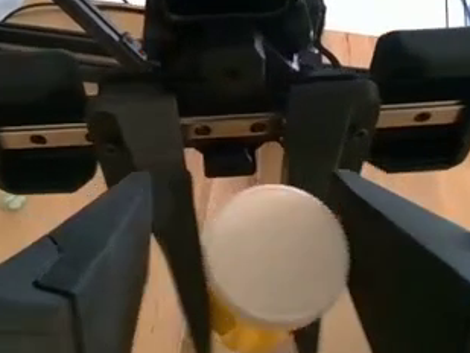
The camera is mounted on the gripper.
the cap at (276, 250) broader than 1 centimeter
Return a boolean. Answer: True
